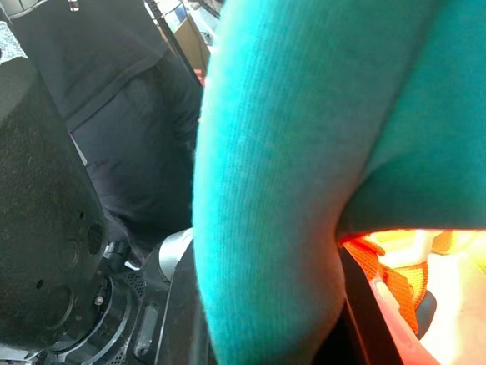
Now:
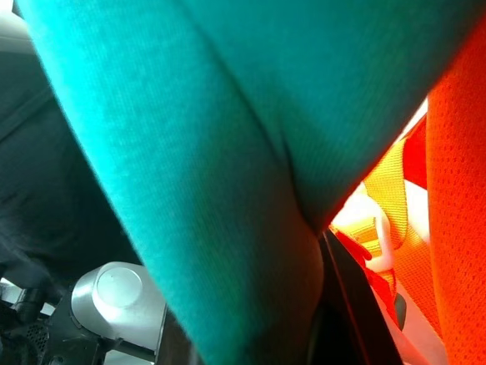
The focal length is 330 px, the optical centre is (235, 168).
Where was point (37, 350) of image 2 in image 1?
[137, 294]
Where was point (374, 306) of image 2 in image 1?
on the gripper
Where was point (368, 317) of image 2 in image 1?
on the gripper
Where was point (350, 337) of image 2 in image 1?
on the gripper
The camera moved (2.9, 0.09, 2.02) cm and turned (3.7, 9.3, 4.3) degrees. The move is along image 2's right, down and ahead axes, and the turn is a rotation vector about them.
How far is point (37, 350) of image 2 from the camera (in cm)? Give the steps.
Match in image 1: (137, 294)
Lens distortion: small
Corrected for the turn = (137, 294) rotated by (-3.7, -9.3, -4.3) degrees = (83, 338)
Disparity in x = 83 - 37 = 46 px
Pixels from centre = 83 - 235 = -152 px
Depth = (focal length * move right - pixels from centre * move ahead) / disparity = (330 * 2.9 - (-152) * 2.02) / 46 = (957 - (-307.04)) / 46 = 1264.04 / 46 = 27.5 cm
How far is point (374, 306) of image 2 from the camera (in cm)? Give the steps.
Match in image 1: it moves with the camera, so can't triangulate
Depth ~ 6.5 cm
